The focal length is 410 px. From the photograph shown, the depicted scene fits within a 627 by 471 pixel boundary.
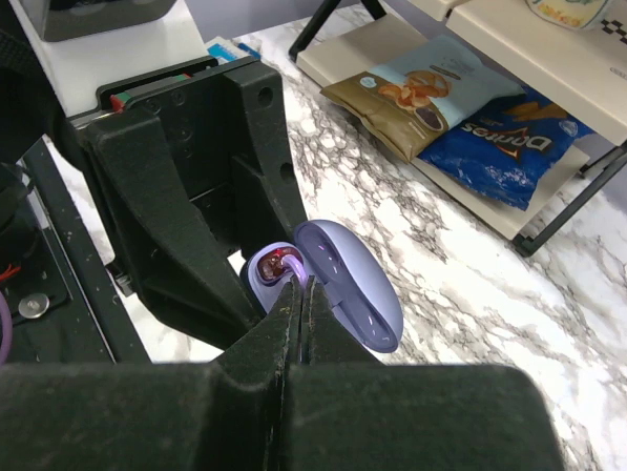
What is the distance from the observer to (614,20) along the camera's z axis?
0.50 meters

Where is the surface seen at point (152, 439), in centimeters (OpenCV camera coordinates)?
(-1.2, 1.5, 3.1)

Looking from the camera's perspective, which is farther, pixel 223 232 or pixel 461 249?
pixel 461 249

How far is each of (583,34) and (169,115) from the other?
531mm

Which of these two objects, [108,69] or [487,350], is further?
[487,350]

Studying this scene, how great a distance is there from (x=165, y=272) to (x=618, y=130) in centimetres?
43.7

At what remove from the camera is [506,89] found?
2.148 ft

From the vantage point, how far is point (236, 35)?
0.79 m

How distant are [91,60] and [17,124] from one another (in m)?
0.13

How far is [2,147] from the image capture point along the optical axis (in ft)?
0.75

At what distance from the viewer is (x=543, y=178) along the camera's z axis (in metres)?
0.61

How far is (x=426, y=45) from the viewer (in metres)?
0.72

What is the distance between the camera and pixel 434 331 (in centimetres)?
50.2

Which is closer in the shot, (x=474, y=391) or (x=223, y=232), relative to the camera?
(x=474, y=391)

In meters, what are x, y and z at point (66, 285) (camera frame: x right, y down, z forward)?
(-0.285, 0.058, 0.478)

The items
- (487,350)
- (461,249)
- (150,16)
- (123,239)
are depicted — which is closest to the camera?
(150,16)

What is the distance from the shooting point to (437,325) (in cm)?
50.7

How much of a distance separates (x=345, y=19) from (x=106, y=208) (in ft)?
2.60

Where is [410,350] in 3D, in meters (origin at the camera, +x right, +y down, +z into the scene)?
(0.115, 0.136, 0.486)

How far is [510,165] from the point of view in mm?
535

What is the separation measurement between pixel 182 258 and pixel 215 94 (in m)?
0.06

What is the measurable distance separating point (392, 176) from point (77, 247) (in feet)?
1.44

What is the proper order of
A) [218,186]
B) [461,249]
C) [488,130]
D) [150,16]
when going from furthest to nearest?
[488,130] > [461,249] > [218,186] > [150,16]
